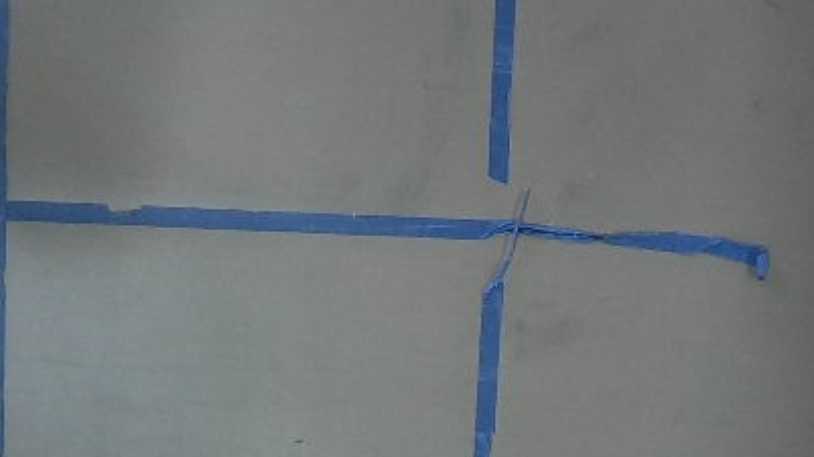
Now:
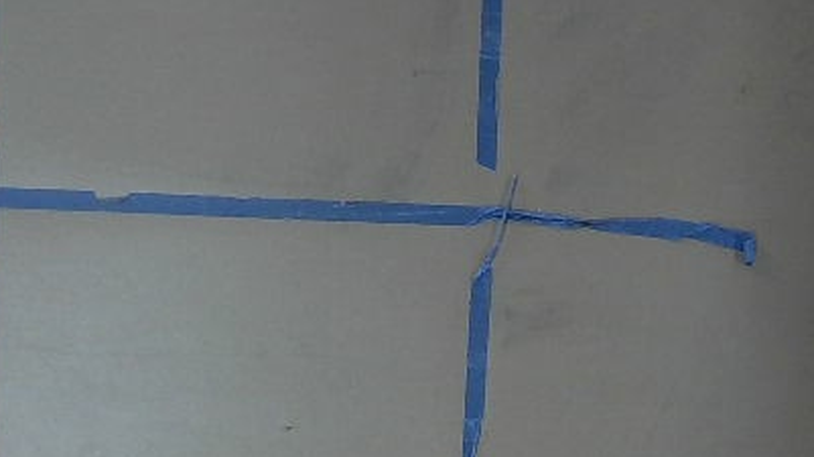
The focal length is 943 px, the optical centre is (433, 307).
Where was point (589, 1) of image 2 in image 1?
[602, 15]
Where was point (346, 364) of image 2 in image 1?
[357, 378]
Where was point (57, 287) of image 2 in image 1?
[70, 300]
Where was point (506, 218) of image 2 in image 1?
[518, 232]
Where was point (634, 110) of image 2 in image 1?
[646, 125]
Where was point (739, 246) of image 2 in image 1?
[752, 261]
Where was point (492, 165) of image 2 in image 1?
[504, 179]
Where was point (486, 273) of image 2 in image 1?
[497, 286]
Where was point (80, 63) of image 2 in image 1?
[94, 77]
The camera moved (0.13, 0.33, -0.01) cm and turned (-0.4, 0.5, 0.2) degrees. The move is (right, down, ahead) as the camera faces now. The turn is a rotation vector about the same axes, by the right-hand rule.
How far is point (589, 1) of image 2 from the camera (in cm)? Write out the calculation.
Same point in image 1: (602, 15)
Lens distortion: small
With the camera's turn undone = (602, 15) rotated by (0.4, -0.5, -0.2) degrees = (593, 8)
Shift in y = 8 - 1 = 7 px, too small to triangulate
Depth: about 45.6 cm
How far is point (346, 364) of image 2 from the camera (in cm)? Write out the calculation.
Same point in image 1: (357, 378)
Lens distortion: small
With the camera's turn undone = (357, 378) rotated by (0.4, -0.5, -0.2) degrees = (349, 372)
Shift in y = 372 - 364 = 8 px, too small to triangulate
Depth: about 47.3 cm
